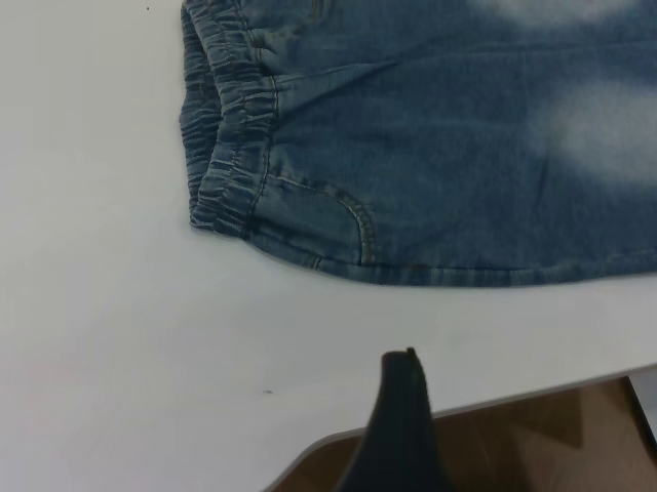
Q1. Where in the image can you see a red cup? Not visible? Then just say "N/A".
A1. N/A

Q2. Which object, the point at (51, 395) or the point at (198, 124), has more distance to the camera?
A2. the point at (198, 124)

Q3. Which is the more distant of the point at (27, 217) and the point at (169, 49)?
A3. the point at (169, 49)

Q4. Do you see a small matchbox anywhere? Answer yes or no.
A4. no

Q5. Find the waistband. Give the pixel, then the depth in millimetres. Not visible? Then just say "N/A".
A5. (232, 112), 486 millimetres

